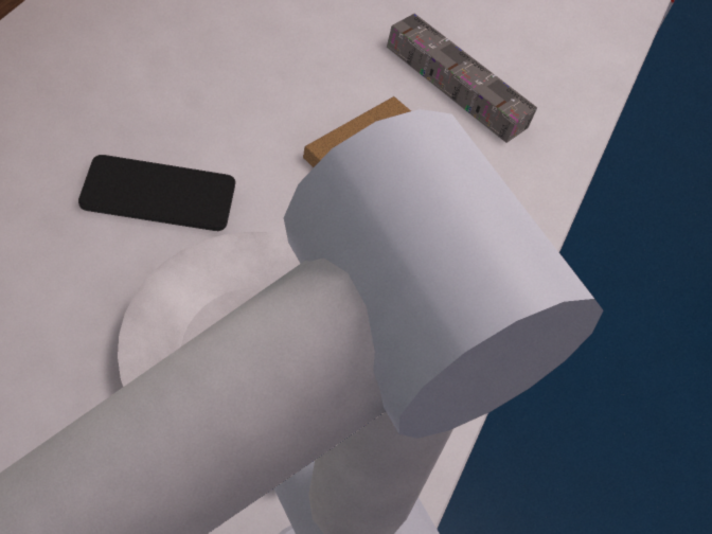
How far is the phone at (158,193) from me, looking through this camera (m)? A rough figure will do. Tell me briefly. Depth: 0.87 metres.
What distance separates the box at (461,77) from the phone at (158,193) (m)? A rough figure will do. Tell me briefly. About 0.38 metres apart.
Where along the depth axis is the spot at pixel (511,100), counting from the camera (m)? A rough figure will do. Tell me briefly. About 1.00 metres from the camera.
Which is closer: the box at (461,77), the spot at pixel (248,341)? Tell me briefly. the spot at pixel (248,341)
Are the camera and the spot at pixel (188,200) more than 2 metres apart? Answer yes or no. No
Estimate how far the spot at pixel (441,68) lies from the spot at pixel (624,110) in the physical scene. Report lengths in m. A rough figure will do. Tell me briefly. 1.60 metres or so.
